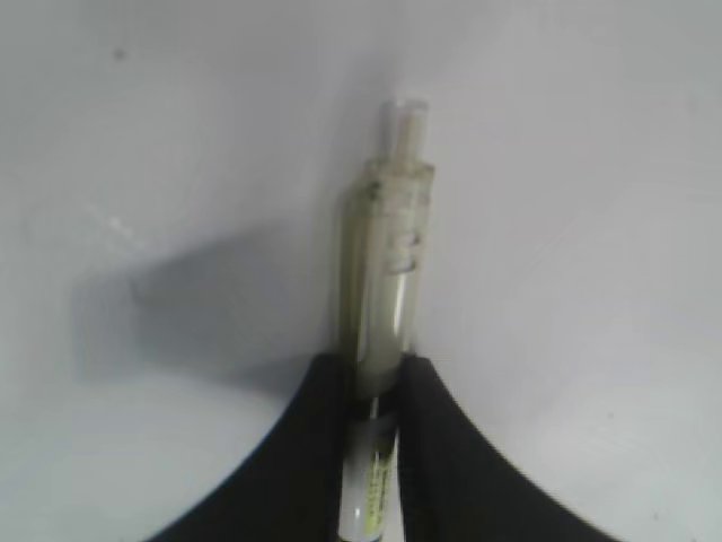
Need depth of point (390, 97) from the camera. Measure in millimeters. Just the number. 98
Looking at this photo, what's the depth of point (436, 391)? Measure in millimeters. Just the number. 101
Depth of point (260, 491) from the viewer? Measure in millimeters. Just the number. 72
What's the distance from my viewpoint to point (413, 338)? Measure in millimeters. Just the number. 114
